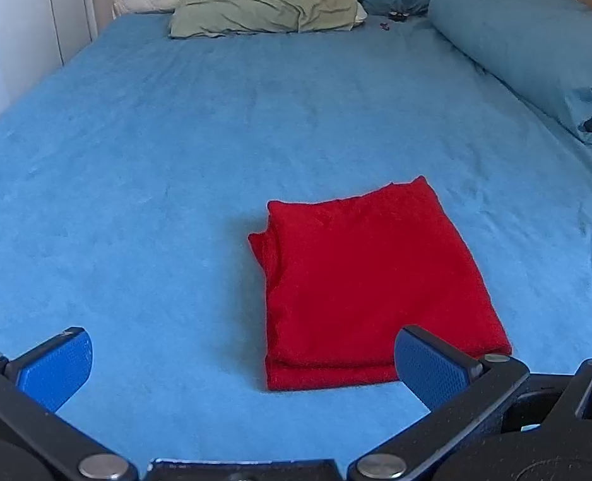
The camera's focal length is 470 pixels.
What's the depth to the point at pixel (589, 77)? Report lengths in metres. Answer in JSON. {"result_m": 0.698}
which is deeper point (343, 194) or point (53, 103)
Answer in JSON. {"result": "point (53, 103)"}
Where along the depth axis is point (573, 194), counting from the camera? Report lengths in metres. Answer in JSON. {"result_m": 0.616}
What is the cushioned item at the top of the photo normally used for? It is normally used to rest your head on while lying down.
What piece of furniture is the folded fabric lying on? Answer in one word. Bed
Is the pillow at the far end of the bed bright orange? No, the pillow at the far end is a dull green colour.
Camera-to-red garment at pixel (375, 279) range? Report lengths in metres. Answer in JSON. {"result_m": 0.452}
